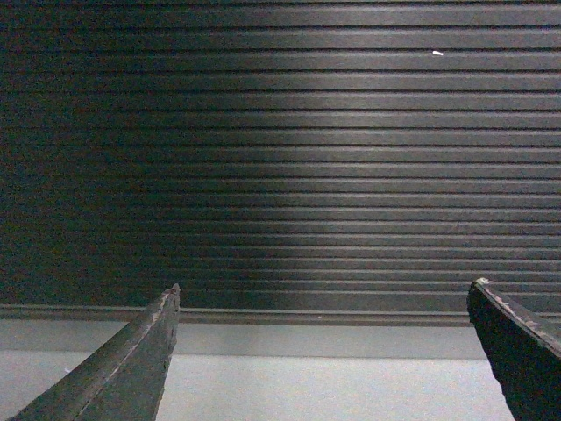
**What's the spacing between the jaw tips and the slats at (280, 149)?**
roughly 37.0cm

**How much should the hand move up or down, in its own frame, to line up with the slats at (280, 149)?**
down by 8.1cm

